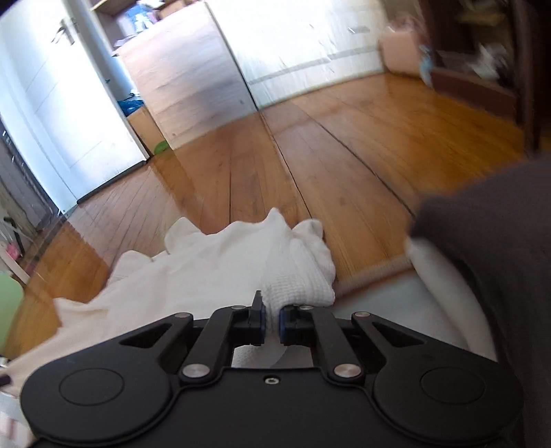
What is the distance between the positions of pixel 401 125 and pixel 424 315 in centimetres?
48.5

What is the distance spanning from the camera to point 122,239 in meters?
0.602

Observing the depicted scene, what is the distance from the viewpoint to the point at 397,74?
0.891 metres

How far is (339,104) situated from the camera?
0.765 metres

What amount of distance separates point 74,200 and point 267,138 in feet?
4.864

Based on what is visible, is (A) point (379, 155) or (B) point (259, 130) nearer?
(A) point (379, 155)

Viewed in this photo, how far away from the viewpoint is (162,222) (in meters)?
0.575

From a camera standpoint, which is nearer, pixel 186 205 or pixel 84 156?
pixel 186 205

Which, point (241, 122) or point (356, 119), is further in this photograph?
point (241, 122)

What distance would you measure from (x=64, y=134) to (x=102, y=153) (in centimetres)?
32.6

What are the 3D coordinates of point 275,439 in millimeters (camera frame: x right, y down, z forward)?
(1, 40, 39)

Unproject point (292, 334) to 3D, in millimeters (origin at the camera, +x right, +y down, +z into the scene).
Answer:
(9, 37, 92)

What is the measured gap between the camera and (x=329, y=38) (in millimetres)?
921

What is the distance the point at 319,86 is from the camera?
1.080 metres

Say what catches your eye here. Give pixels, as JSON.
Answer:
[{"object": "dark grey cloth", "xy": [488, 234]}]

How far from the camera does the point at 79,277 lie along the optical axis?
0.564 meters

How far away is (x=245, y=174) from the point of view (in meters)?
0.584

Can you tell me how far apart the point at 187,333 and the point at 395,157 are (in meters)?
0.467
